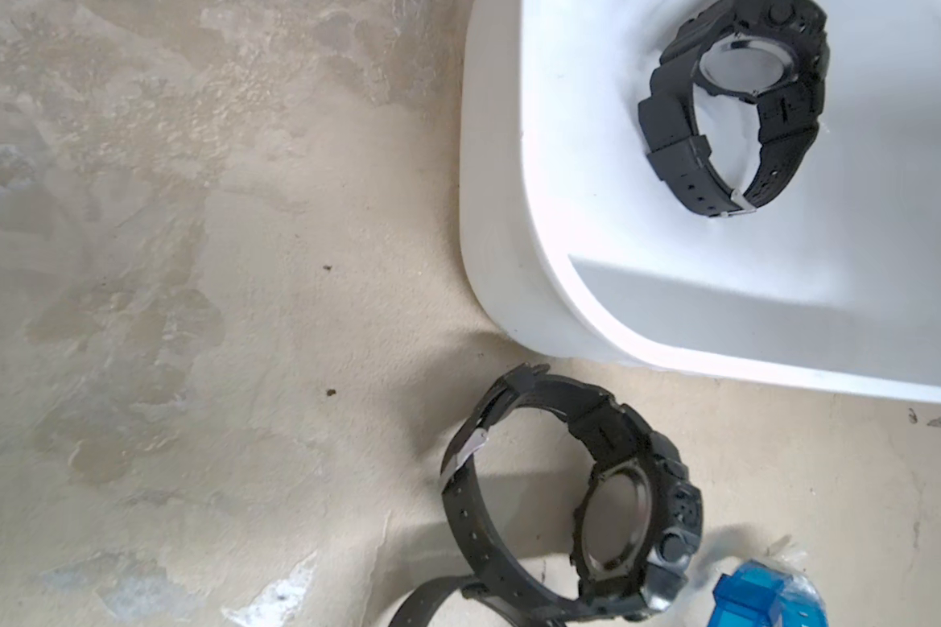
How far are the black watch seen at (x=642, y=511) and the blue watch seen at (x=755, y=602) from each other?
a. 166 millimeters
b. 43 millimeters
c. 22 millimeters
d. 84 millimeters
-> d.
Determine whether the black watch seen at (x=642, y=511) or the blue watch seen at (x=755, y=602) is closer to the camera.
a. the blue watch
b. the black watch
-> b.
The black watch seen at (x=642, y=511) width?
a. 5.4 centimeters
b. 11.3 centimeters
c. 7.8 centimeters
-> c.
